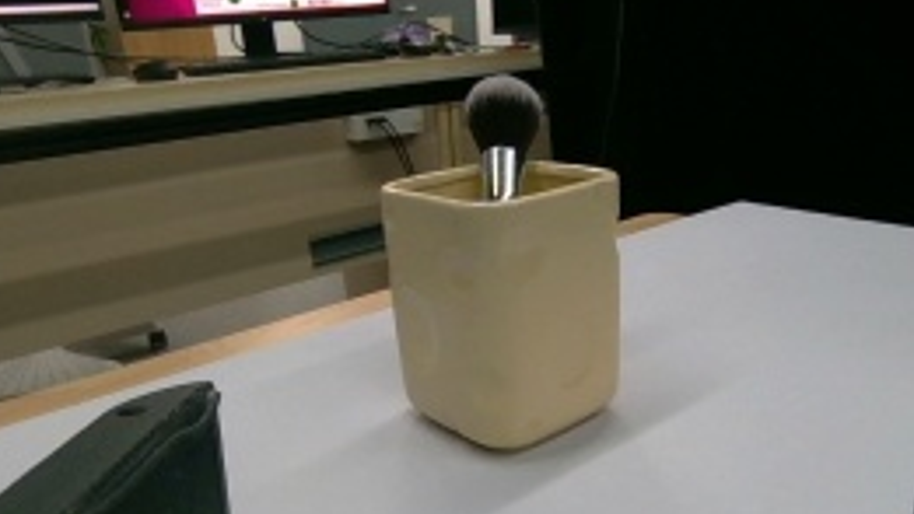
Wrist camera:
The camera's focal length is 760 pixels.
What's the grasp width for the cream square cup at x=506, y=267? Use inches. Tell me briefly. My estimate is 3.9 inches.
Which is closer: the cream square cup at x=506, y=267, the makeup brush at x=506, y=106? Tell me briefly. The cream square cup is closer.
